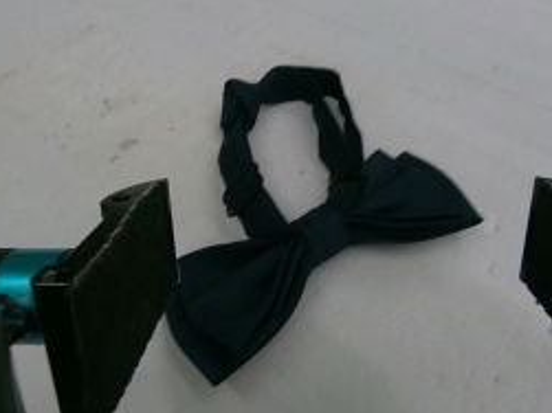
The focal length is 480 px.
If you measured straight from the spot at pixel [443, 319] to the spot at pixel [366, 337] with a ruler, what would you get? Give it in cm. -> 2.8
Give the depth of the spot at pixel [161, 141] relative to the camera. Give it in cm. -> 22.7
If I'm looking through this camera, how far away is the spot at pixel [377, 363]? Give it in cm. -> 15.8
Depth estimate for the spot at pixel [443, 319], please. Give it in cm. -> 16.5
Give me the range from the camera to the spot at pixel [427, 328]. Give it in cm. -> 16.3
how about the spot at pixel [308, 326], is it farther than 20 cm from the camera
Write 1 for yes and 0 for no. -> 0
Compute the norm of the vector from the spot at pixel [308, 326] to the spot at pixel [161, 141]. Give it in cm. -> 11.4
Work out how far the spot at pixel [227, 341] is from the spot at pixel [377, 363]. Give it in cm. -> 5.0
